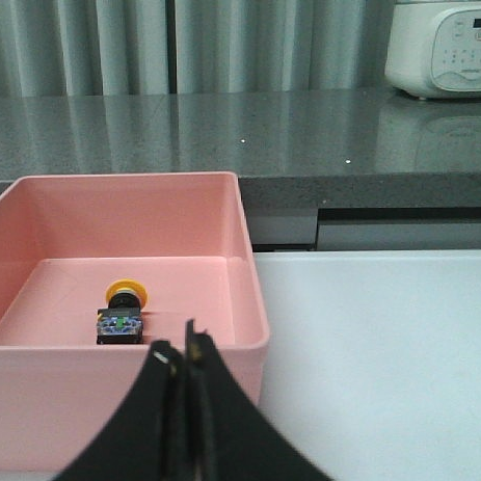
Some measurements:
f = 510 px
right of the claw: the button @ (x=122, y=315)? No.
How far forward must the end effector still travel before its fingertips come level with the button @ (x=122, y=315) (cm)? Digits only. 28.5
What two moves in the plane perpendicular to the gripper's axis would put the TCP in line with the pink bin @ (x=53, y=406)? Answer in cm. left by 7.5; down by 12.8
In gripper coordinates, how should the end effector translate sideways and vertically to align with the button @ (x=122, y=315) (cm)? left by 4.9; down by 14.4
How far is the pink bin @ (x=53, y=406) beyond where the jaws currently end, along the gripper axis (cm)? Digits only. 15.0
